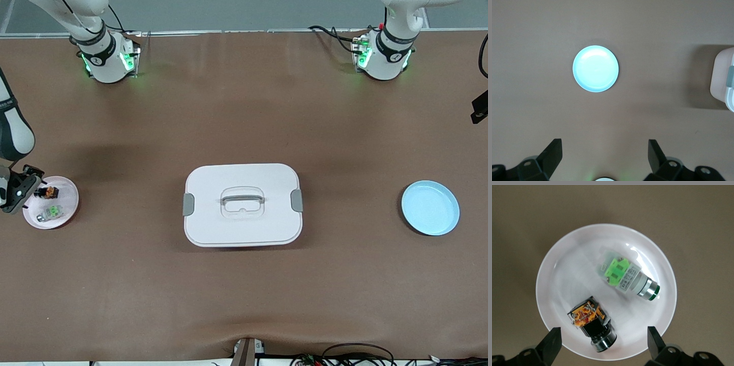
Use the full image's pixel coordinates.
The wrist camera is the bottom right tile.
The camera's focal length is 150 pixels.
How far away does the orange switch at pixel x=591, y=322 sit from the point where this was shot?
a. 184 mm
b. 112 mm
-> a
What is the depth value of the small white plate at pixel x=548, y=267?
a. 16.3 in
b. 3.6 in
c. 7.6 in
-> c
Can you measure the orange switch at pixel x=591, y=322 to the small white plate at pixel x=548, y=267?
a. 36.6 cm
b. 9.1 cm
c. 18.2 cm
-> b
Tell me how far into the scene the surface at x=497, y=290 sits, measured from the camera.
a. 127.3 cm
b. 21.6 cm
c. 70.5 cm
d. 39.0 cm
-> b
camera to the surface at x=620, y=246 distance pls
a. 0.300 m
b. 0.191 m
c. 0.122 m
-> b
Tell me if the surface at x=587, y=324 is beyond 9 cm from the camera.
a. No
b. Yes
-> b
